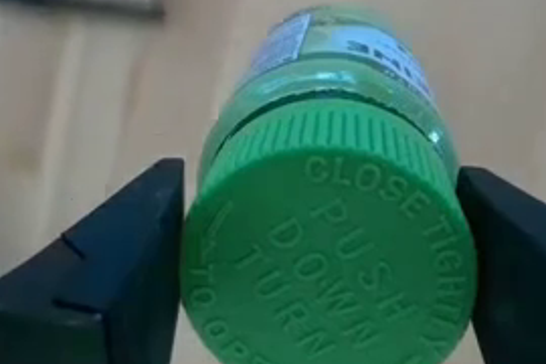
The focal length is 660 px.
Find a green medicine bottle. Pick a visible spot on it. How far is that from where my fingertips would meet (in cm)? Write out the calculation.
Where the fingertips would meet: pixel (333, 200), depth ≈ 11.0 cm
Green medicine bottle: pixel (328, 241), depth ≈ 9.0 cm
Ahead = object depth − fingertip depth = 9.0 − 11.0 = -2.0 cm
Right of the fingertips ≈ -0.2 cm
Down from the fingertips ≈ 0.2 cm
Total distance = √(ahead² + right² + down²) = √((-2.0)² + (-0.2)² + 0.2²) = 2.0 cm
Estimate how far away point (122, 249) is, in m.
0.07
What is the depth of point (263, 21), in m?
0.39
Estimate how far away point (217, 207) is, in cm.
8.9
